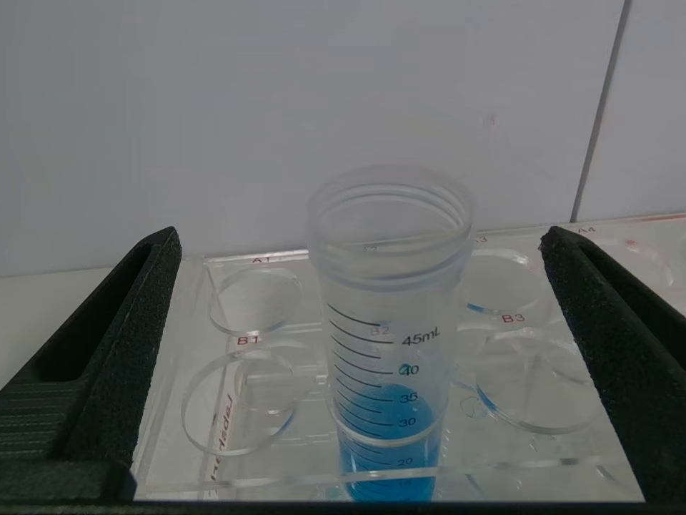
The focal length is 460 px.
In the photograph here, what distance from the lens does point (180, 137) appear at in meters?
0.259

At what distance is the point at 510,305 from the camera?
255mm

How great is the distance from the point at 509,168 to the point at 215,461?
8.71 inches

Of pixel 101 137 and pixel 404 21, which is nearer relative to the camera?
pixel 404 21

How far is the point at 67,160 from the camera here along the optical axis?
0.268 meters

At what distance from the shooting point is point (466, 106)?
25.0 centimetres

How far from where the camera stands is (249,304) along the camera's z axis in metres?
0.273

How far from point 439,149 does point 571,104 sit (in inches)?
2.86

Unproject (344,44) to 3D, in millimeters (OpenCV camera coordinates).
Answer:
(1, -106, 229)

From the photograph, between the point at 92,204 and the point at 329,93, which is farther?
the point at 92,204

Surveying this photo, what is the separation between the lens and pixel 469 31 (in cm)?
22.7

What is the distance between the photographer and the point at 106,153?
26.5 cm

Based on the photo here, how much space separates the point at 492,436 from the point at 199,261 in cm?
21.0

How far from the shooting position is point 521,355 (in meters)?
0.234

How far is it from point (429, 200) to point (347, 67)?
0.089 meters

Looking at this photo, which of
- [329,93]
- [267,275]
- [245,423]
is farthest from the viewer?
[267,275]

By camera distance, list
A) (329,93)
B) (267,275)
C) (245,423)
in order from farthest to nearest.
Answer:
(267,275) → (329,93) → (245,423)

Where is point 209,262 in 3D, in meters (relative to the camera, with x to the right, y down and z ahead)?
(-0.090, 0.004, 0.307)

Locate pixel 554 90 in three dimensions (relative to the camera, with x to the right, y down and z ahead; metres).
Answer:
(0.112, -0.088, 0.247)

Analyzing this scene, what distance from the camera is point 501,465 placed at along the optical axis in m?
0.182

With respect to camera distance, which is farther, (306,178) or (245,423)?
(306,178)

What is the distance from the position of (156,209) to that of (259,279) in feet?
0.263

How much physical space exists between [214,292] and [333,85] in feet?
0.469
